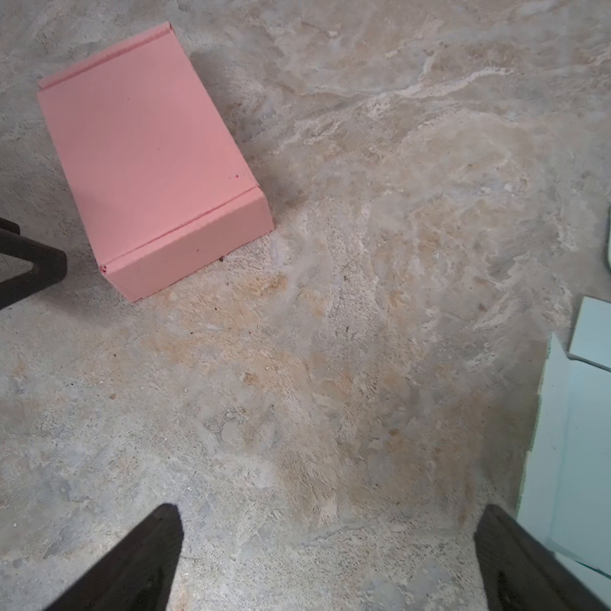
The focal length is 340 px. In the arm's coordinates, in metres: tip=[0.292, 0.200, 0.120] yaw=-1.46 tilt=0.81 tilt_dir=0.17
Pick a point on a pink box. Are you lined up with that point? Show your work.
Pink box: pixel (171, 202)
Where the gripper would land if lowered straight down: (328, 491)
Gap right in the picture ≈ -0.093 m
Gap up in the picture ≈ 0.153 m
Picture right, in the arm's axes = (cos(yaw), sin(yaw)) = (cos(-1.46), sin(-1.46)) = (0.111, -0.994)
Picture up, in the arm's axes = (-sin(yaw), cos(yaw)) = (0.994, 0.111)
Move = gap right * picture right + gap up * picture up = -0.093 * (0.111, -0.994) + 0.153 * (0.994, 0.111) = (0.142, 0.109) m
New position = tip + move = (0.292, 0.200) + (0.142, 0.109) = (0.434, 0.309) m
Distance to move = sqrt(0.142^2 + 0.109^2) = 0.179 m
Lined up (within 0.02 m)? 0.179 >= 0.02, so no
